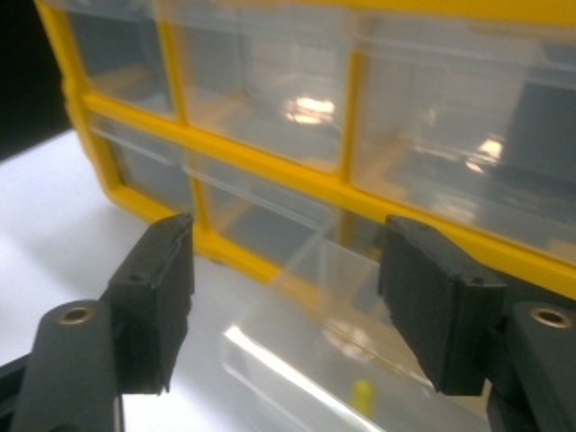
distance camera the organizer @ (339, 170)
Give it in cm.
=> 20.0 cm.
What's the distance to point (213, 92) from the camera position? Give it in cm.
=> 23.1 cm.
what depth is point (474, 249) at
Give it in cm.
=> 17.6 cm.
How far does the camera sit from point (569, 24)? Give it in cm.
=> 11.9 cm.
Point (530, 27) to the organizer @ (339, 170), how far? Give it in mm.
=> 96 mm.
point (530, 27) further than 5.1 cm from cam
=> Yep.
